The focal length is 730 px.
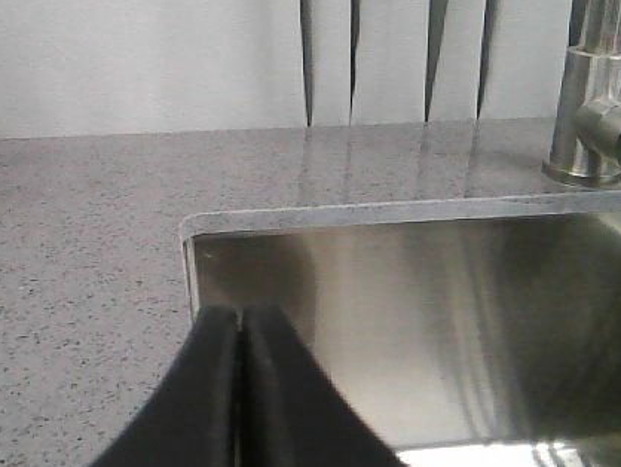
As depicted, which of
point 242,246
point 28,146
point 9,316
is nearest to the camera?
point 9,316

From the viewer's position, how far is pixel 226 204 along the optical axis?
1.660 feet

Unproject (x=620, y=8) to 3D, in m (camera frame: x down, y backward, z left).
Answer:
(-0.153, -0.510, -0.208)

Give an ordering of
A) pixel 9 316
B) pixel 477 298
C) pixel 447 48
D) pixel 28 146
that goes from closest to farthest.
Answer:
pixel 9 316 → pixel 477 298 → pixel 28 146 → pixel 447 48

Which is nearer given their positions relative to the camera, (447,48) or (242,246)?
(242,246)

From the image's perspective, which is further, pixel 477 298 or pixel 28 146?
pixel 28 146

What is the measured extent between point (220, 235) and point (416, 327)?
16.2 cm

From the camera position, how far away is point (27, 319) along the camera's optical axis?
367 millimetres

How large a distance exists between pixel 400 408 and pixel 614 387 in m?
0.167

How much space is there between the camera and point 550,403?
0.600 meters

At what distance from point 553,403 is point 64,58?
0.481m

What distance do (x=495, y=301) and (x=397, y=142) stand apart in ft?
0.525

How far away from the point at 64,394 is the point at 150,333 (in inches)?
2.22

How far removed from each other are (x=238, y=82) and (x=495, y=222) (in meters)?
0.254

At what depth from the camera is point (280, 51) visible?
2.074 feet

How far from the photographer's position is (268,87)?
2.116ft

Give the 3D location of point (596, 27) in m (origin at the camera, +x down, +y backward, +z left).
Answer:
(-0.142, -0.519, -0.195)

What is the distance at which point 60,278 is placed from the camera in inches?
15.93

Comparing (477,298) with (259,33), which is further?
(259,33)

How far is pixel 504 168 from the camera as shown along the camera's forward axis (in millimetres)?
580

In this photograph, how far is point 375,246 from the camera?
20.29 inches

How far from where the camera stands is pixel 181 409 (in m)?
0.084

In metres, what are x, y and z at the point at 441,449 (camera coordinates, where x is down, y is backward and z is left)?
(0.162, -0.586, -0.097)
